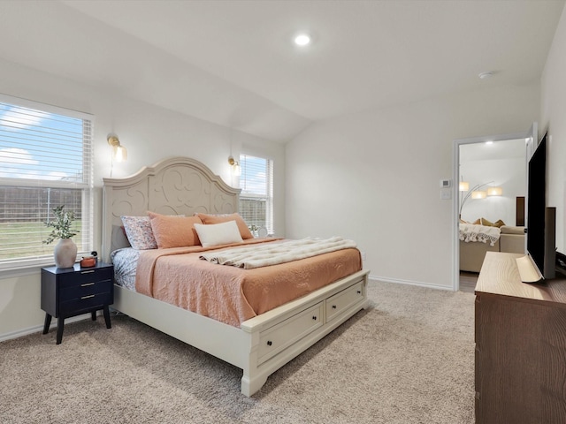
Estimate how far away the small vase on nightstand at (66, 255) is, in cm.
263.9
